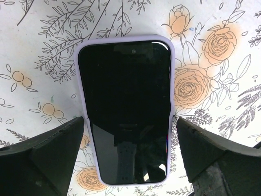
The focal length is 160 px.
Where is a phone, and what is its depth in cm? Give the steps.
Location: (126, 110)
Endpoints: (86, 115), (170, 110)
Size in the image = √((170 − 86)² + (115 − 110)²) = 84 px
Actual size ≈ 7.4 cm
Distance = focal length × actual size ÷ size in the image = 160 × 7.4 ÷ 84 = 14.1 cm
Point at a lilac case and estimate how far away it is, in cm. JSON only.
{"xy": [173, 82], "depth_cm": 13.0}
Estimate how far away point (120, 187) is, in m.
0.19
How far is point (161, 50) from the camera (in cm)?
11.8
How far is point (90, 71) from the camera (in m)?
0.12
